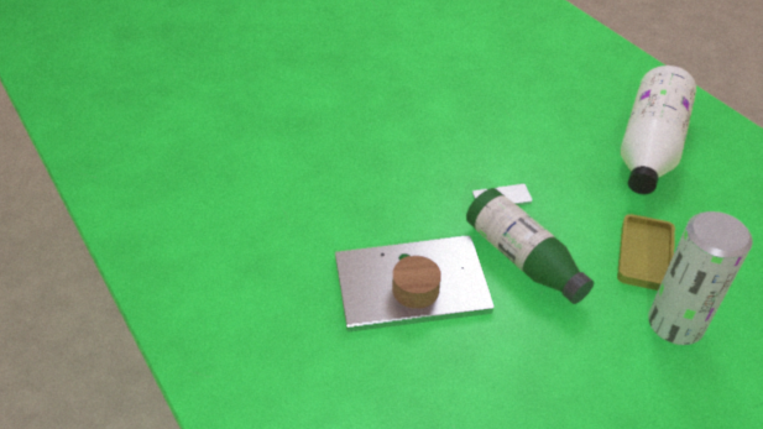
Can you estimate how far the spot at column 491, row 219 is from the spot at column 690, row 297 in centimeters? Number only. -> 20
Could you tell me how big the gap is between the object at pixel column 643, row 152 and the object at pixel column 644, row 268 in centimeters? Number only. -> 3
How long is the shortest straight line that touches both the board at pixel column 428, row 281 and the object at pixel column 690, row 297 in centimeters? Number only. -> 15
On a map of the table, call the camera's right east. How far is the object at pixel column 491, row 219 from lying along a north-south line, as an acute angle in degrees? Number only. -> 37
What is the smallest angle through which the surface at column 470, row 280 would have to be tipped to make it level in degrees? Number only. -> 0
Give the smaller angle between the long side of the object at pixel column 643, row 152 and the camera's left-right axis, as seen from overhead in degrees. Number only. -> 68
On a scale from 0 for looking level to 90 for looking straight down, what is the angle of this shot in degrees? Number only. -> 46
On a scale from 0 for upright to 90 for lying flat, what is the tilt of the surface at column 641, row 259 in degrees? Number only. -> 90
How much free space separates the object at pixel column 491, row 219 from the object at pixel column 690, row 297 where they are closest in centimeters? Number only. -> 6
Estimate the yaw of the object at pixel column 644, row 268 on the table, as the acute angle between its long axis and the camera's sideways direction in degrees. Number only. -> 74
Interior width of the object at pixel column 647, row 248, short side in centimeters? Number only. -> 5
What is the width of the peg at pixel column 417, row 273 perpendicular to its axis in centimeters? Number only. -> 5
